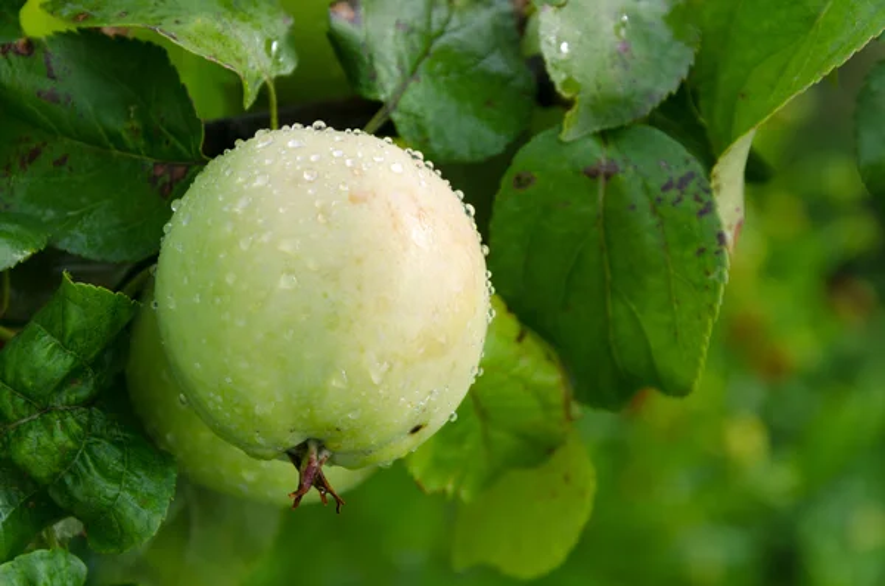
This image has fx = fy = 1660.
Teleop here, how wide is the green leaf seen at (611, 260) so I can set the jaws?
[A] 54 mm
[B] 257 mm
[C] 153 mm
[D] 91 mm
A
distance from camera to the green leaf seen at (611, 260)?
[A] 400 mm
[B] 257 mm
A
Edge to edge, how wide is the green apple seen at (322, 297)?
[A] 67 mm
[B] 32 mm
A
Along the viewing direction, how far away is the green apple seen at (322, 297)?
[A] 179 mm
[B] 311 mm
[C] 543 mm
B
